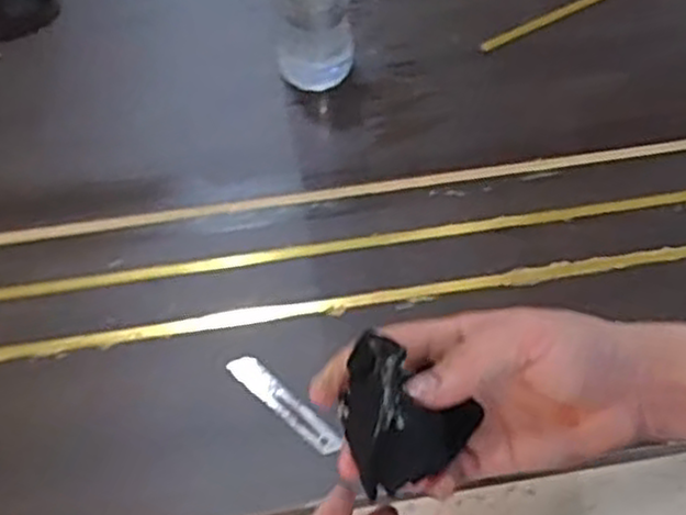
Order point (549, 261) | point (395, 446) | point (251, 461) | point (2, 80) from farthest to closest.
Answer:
point (2, 80) > point (549, 261) > point (251, 461) > point (395, 446)

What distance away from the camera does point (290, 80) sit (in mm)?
744

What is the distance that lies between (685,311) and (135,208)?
1.472ft

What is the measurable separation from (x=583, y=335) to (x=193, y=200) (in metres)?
0.392

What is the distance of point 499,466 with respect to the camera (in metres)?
0.422

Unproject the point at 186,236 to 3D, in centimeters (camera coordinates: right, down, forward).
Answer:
(-12.6, -1.6, 66.9)

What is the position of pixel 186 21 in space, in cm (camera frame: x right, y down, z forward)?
(-14.3, -21.5, 77.0)

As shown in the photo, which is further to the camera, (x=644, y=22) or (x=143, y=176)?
(x=644, y=22)

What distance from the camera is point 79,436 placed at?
0.604m

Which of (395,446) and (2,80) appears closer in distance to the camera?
(395,446)

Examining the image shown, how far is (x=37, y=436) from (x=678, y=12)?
0.666 m

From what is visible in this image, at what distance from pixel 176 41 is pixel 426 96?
232 millimetres

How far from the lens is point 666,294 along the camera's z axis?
25.68 inches

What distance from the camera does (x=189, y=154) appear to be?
0.711 m

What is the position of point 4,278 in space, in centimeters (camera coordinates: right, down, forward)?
(-26.7, 1.7, 65.8)

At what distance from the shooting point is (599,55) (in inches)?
29.87

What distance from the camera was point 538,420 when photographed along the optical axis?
41.6 centimetres

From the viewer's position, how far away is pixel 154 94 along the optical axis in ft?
2.422

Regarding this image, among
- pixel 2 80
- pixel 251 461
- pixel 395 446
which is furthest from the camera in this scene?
pixel 2 80

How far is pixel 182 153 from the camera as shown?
712 mm

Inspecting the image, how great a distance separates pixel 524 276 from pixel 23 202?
1.349 ft

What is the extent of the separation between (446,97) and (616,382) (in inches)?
15.81
